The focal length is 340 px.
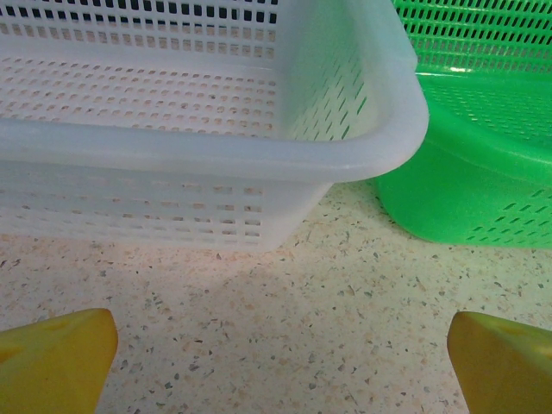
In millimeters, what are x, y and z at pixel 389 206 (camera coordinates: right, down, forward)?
(67, 0, 199)

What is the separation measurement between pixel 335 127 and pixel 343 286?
84mm

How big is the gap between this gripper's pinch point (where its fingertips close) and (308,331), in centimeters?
7.6

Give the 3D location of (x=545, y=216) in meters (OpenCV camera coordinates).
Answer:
(0.126, 0.005, 0.155)

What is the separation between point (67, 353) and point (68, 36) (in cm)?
31.7

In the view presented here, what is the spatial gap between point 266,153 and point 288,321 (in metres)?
0.105

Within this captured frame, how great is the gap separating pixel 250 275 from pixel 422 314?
3.60 inches

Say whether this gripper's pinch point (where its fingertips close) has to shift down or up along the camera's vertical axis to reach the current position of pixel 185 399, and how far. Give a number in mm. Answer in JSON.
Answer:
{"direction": "down", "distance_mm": 47}

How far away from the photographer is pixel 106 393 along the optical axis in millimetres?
139

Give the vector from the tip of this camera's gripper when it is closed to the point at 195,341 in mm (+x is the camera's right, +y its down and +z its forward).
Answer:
(-39, 29, 62)

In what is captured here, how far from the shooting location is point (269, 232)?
15.3cm

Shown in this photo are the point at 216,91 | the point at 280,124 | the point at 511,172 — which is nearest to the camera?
the point at 511,172

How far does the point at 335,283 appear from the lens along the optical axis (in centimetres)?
18.0

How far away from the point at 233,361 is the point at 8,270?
0.411 ft

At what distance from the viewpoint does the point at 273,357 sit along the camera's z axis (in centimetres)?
15.3

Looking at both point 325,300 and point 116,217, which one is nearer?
point 116,217

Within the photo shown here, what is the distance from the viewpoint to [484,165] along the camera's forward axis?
113 millimetres

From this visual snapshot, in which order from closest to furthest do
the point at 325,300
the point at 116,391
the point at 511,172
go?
the point at 511,172 < the point at 116,391 < the point at 325,300

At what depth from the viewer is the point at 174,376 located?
14.5 cm

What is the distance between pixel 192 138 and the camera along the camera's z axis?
0.287ft

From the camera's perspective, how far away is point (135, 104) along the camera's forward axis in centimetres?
25.7

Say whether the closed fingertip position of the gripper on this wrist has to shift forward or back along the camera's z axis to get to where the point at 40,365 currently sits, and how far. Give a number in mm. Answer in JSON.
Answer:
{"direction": "back", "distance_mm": 26}

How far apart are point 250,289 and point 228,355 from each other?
3.4cm

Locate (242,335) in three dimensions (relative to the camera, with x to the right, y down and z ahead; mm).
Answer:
(-16, 61, 159)

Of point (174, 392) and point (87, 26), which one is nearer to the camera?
point (174, 392)

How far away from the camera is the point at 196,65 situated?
0.295 meters

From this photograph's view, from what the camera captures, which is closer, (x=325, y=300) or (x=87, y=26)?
(x=325, y=300)
